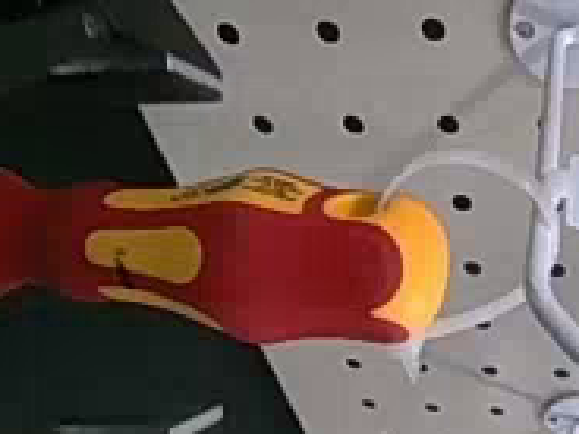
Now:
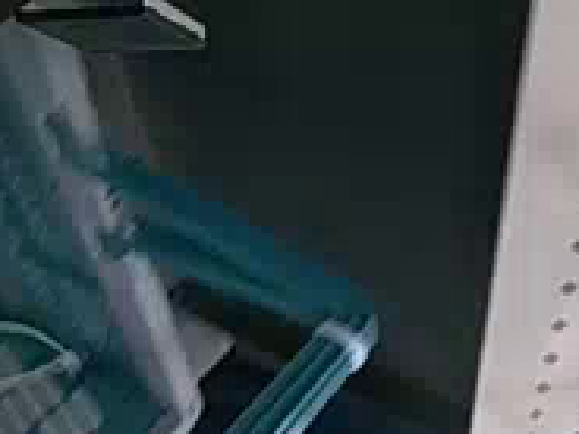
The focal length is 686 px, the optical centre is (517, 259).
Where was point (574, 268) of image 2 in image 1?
[361, 385]
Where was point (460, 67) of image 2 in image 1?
hidden
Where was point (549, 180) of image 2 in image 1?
hidden
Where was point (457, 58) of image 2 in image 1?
hidden
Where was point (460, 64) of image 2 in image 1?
hidden
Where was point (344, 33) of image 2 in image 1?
hidden
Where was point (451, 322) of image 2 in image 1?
out of view
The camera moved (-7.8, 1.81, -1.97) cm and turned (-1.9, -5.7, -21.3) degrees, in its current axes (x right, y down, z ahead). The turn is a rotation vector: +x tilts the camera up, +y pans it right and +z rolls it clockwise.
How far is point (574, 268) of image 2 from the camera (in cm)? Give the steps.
In image 1: (361, 385)
Lens distortion: small
With the camera's turn undone = (361, 385) rotated by (1.9, 5.7, 21.3) degrees = (401, 309)
Disparity in x = 401 - 574 = -173 px
Pixels from centre = 401 - 517 = -116 px
Depth = (focal length * move right - pixels from centre * move ahead) / disparity = (686 * (-7.8) - (-116) * (-1.97)) / (-173) = (-5350.8 - 228.52) / (-173) = -5579.32 / (-173) = 32.3 cm
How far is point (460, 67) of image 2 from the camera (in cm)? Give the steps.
In image 1: hidden, so can't triangulate
Estimated depth ~ 29.9 cm
